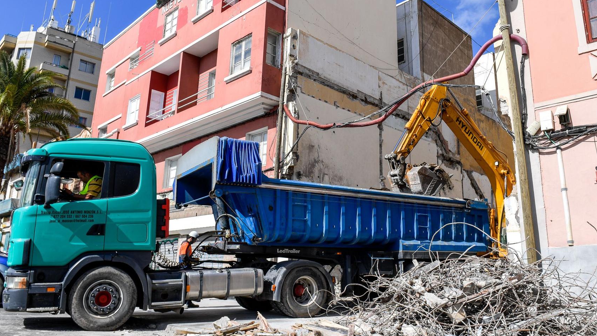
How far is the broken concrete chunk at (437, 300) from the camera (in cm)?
659.0
